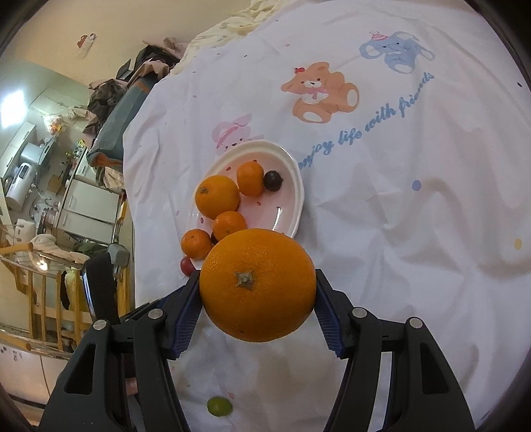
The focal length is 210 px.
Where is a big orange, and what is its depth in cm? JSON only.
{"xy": [257, 278], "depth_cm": 8.8}
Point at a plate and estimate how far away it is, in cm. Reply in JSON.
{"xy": [277, 210], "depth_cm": 24.8}
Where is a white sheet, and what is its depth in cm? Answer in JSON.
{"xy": [360, 234], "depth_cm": 17.8}
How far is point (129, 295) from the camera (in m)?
1.267
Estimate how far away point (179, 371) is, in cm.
23.9
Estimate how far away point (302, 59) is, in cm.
28.0
